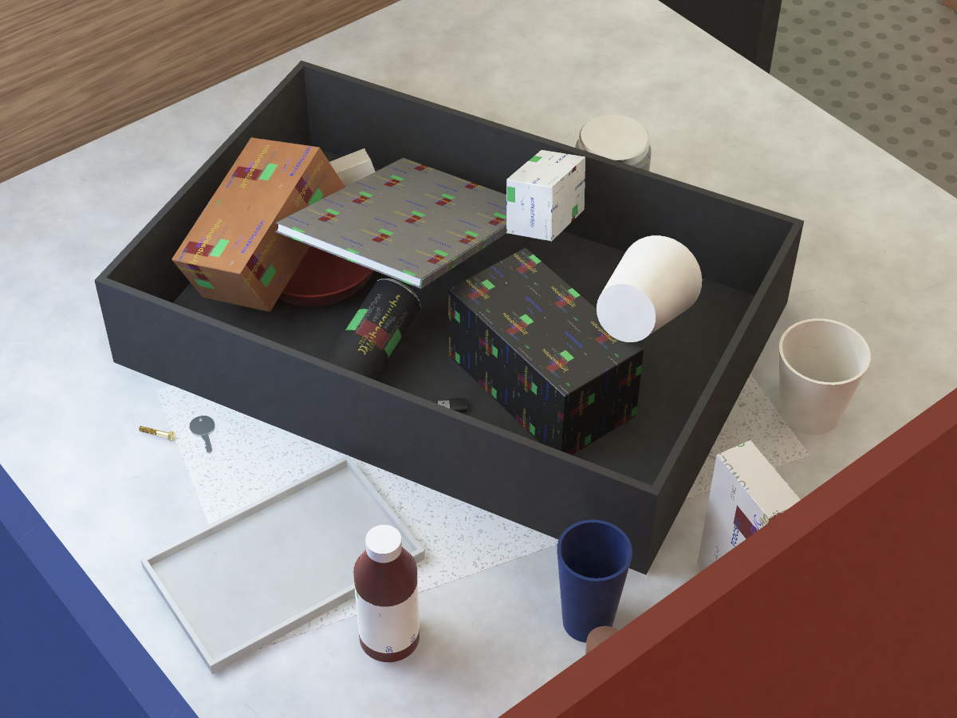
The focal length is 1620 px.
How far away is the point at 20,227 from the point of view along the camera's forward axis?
183.3cm

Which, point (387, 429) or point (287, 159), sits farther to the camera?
point (287, 159)

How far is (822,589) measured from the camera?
3.459 ft

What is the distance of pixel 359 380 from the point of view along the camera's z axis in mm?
1516

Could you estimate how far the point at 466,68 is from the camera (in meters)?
2.037

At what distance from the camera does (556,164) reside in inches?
66.62

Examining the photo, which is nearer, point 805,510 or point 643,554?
point 805,510

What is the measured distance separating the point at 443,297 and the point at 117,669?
92.5cm

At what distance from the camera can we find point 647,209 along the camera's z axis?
174.8 centimetres

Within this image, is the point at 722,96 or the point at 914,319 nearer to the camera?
the point at 914,319

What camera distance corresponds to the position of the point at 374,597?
1.377 metres

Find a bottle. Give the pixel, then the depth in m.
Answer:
(387, 597), 1.374 m

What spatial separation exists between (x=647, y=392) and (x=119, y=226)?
2.069 ft

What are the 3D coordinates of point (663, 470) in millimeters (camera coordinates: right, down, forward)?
(164, 99, 1446)

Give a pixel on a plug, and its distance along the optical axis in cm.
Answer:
(455, 404), 164.1 cm

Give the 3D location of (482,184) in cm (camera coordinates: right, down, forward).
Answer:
(0.5, -19.7, 183.8)

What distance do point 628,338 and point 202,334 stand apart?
1.361 feet

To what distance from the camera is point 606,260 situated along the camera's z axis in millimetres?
1797

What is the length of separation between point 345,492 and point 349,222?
27.3cm
